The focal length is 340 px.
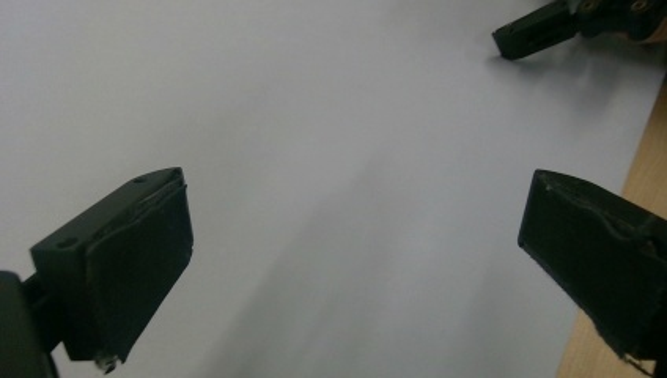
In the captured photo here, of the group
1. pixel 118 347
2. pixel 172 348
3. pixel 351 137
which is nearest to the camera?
pixel 118 347

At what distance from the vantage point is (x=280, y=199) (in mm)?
171

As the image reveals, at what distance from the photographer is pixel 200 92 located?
0.195 meters

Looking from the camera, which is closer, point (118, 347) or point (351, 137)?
point (118, 347)

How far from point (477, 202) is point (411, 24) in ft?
0.437

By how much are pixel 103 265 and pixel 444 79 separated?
20.8 centimetres

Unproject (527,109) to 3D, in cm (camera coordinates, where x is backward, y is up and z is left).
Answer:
(-21.2, 5.0, -12.1)

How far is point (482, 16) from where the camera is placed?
0.244m

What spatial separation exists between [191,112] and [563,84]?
0.775ft

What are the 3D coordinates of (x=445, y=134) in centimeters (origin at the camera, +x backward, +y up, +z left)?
(-19.8, 3.2, -6.5)

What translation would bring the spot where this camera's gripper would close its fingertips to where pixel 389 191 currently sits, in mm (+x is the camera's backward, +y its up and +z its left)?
(-68, 1, -19)

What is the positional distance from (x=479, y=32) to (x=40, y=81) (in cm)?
27.4

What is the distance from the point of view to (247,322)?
146 mm

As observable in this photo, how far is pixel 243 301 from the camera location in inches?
5.89

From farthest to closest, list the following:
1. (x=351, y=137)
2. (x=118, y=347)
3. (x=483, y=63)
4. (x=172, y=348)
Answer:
(x=483, y=63) > (x=351, y=137) > (x=172, y=348) > (x=118, y=347)

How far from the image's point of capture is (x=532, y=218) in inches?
3.53

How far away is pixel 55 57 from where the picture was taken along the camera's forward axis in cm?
19.7

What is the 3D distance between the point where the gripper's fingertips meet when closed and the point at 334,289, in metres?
0.062

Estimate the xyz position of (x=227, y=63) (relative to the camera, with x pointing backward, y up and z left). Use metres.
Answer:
(-0.205, 0.076, 0.064)

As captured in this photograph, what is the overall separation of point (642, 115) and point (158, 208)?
28.6 centimetres

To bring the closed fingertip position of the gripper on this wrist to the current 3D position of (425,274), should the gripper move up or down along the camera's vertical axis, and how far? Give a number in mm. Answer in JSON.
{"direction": "down", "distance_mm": 39}

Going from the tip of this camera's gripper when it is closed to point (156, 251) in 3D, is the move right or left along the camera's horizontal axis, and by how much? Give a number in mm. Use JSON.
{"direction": "left", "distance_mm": 51}

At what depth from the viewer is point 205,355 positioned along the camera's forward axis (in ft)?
0.457

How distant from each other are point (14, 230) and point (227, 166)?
0.097 meters

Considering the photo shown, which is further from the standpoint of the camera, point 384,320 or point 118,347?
point 384,320

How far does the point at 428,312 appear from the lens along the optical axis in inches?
6.10

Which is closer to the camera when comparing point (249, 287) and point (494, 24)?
point (249, 287)
